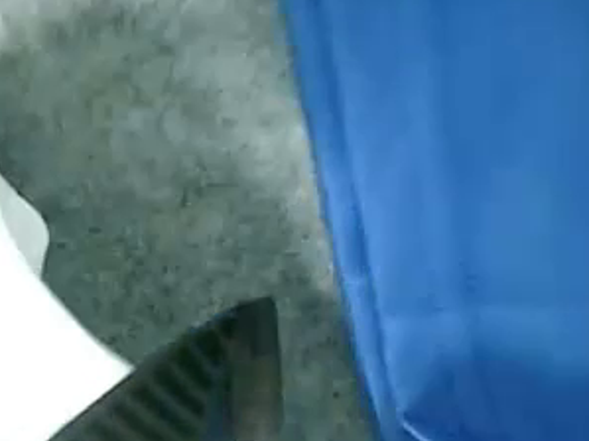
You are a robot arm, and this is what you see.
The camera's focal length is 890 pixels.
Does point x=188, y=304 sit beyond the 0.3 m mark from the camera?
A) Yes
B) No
B
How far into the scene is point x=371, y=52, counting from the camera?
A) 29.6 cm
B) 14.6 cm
B
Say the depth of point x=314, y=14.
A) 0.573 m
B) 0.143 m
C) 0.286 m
B
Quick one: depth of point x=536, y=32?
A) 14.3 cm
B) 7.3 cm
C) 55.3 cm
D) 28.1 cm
A
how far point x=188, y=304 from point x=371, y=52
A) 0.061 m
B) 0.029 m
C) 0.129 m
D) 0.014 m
A
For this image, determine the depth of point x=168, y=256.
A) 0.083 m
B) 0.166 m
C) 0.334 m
B
